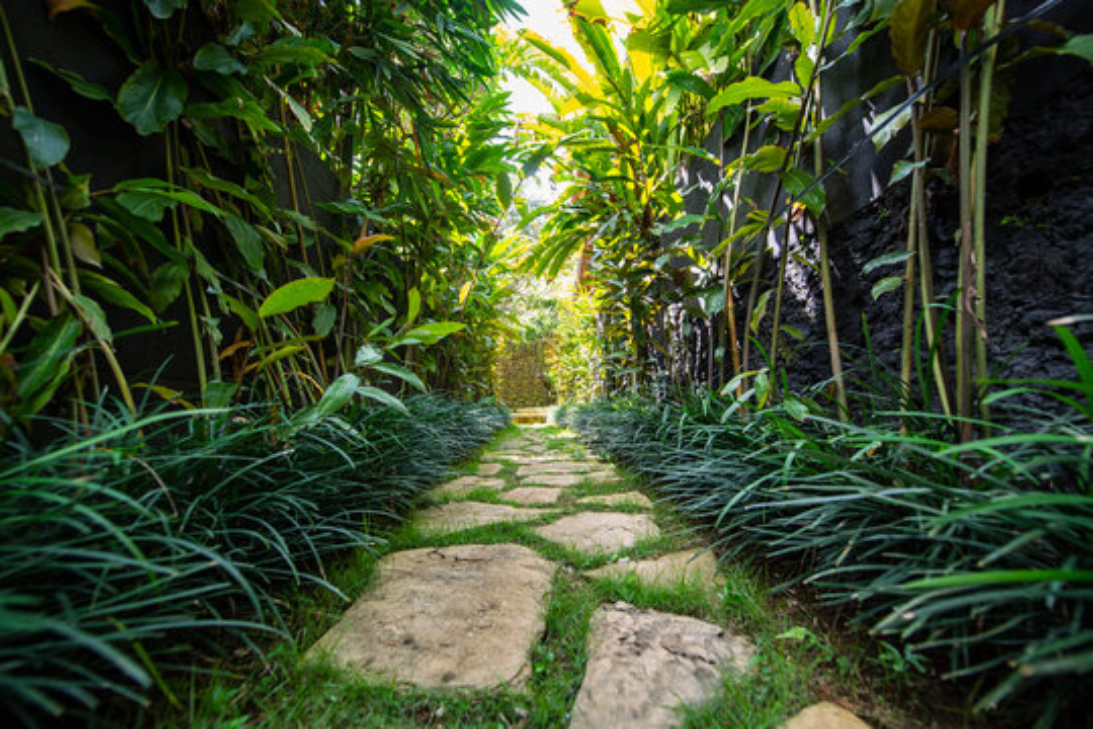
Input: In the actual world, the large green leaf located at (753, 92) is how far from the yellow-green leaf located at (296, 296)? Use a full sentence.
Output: The estimated distance from the yellow-green leaf located at (296, 296) to the large green leaf located at (753, 92) is 1.388 m.
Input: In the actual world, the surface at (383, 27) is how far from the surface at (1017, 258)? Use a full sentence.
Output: The estimated distance from the surface at (1017, 258) to the surface at (383, 27) is 2.253 m.
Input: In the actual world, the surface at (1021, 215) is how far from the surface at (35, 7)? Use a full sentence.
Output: The estimated distance from the surface at (35, 7) to the surface at (1021, 215) is 2.429 m.
